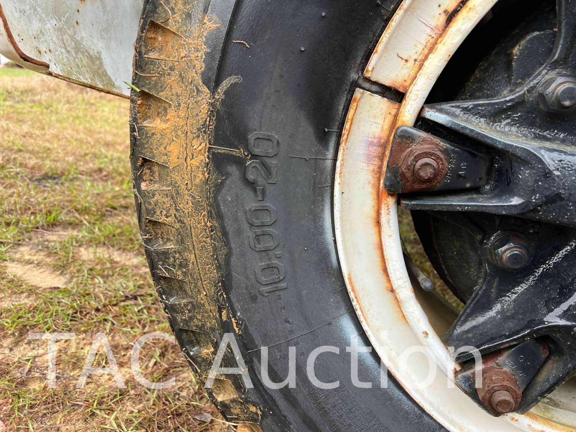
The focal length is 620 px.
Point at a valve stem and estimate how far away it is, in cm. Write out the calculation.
Pixel: (418, 273)
Endpoints: (403, 252), (431, 290)
Span in pixels = √((431 − 403)² + (290 − 252)²) = 47 px
Actual span ≈ 4.9 cm
Depth = focal length × actual span / span in pixels = 620 × 4.9 / 47 = 64.6 cm
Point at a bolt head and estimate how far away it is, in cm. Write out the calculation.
Pixel: (424, 164)
Endpoints: (400, 163), (447, 166)
Span in pixels = √((447 − 400)² + (166 − 163)²) = 47 px
Actual span ≈ 4.3 cm
Depth = focal length × actual span / span in pixels = 620 × 4.3 / 47 = 56.7 cm
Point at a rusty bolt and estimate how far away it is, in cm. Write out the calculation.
Pixel: (499, 390)
Endpoints: (482, 361), (509, 412)
Span in pixels = √((509 − 482)² + (412 − 361)²) = 58 px
Actual span ≈ 5.6 cm
Depth = focal length × actual span / span in pixels = 620 × 5.6 / 58 = 59.9 cm
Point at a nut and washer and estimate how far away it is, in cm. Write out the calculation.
Pixel: (510, 250)
Endpoints: (491, 239), (529, 262)
Span in pixels = √((529 − 491)² + (262 − 239)²) = 44 px
Actual span ≈ 4.3 cm
Depth = focal length × actual span / span in pixels = 620 × 4.3 / 44 = 60.6 cm
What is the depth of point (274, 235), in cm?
60.3
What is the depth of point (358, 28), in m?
0.56
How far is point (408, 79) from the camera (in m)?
0.57
